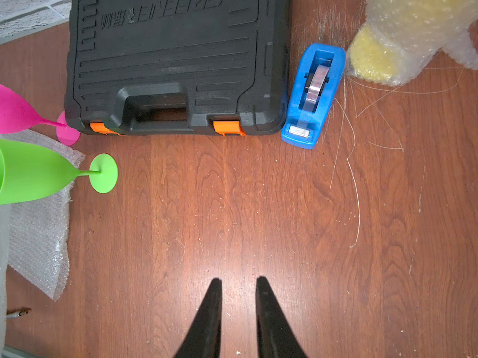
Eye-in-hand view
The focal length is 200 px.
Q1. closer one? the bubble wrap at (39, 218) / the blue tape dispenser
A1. the blue tape dispenser

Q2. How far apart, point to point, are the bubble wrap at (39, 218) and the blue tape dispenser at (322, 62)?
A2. 24.5 inches

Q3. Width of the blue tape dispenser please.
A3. 2.0 inches

